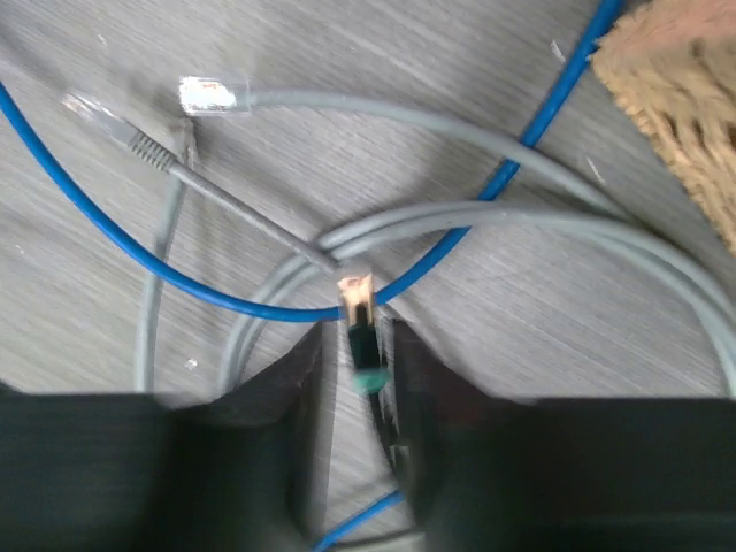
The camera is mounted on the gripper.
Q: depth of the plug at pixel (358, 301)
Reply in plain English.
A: The distance between the lens and the plug at pixel (358, 301) is 5.6 inches.
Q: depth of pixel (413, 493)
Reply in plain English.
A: The distance between the lens and pixel (413, 493) is 3.5 inches.
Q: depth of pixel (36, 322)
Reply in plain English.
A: The distance between the lens and pixel (36, 322) is 10.4 inches.
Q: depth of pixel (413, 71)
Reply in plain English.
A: The distance between the lens and pixel (413, 71) is 6.9 inches.
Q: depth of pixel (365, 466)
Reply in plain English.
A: The distance between the lens and pixel (365, 466) is 10.3 inches.
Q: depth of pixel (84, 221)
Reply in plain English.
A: The distance between the lens and pixel (84, 221) is 9.0 inches.
